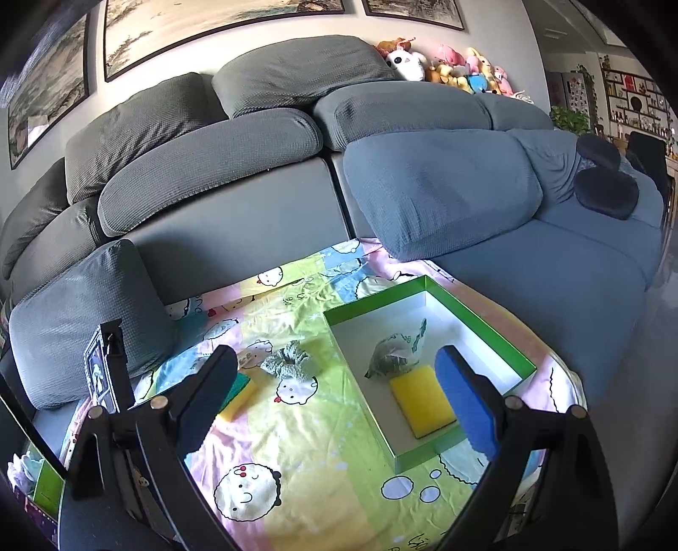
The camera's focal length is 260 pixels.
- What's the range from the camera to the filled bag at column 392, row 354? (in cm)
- ~31.9 cm
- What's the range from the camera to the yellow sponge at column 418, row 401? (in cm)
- ~28.9 cm
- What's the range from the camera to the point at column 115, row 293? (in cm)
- ~44.1 cm
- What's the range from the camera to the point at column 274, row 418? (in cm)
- ~33.7 cm
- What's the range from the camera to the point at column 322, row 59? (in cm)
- ~60.9 cm
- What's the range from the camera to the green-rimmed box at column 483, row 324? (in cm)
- ~31.8 cm
